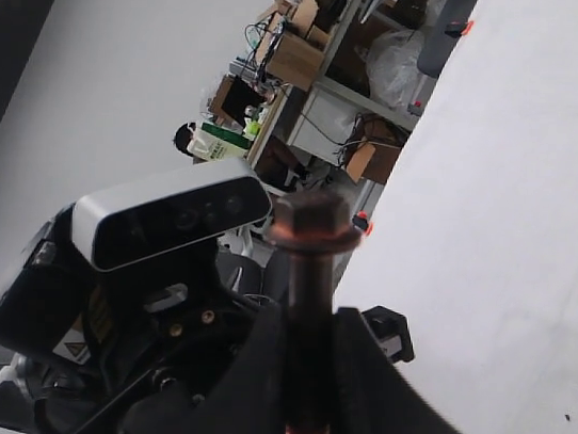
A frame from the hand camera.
[request] I want to know how far the surface at column 293, row 65 is from the camera. Answer in metres. Number only.
[reply] 1.99
[request] distance camera the surface at column 519, row 346
Answer in metres. Number only.
[reply] 0.35
[request] Let me know how far beyond the surface at column 267, row 49 the surface at column 269, row 177 sits along the viewing direction. Answer in metres. Number only.
[reply] 0.98
[request] what depth is the surface at column 374, row 197 at
Answer in metres. Number only.
[reply] 2.78
[request] Let me check the distance from the surface at column 306, row 180 to the surface at column 269, row 177. Answer in metres. Number only.
[reply] 0.39
[request] Now find how far the surface at column 267, row 49 is from the surface at column 519, row 346. Answer in metres. Number only.
[reply] 2.06
[request] depth from camera for the surface at column 211, row 54
Answer in metres. Number only.
[reply] 3.50
